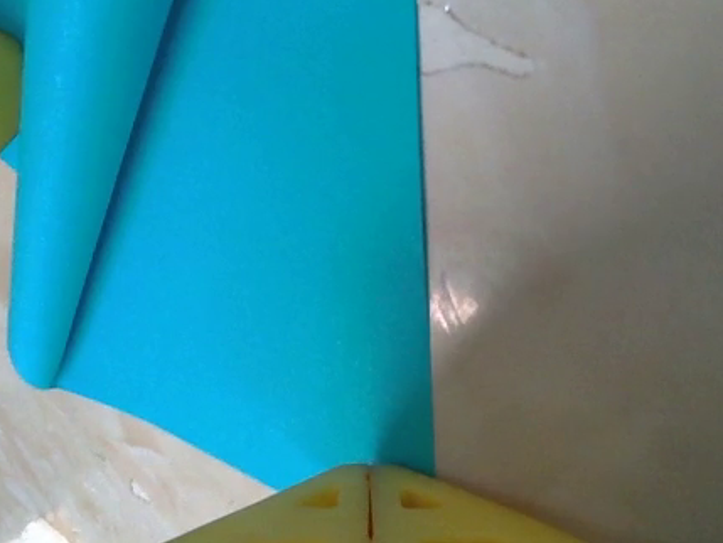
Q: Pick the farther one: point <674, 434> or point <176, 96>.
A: Point <176, 96>
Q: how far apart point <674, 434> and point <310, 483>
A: 4.3 centimeters
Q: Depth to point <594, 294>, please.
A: 6.5 centimeters
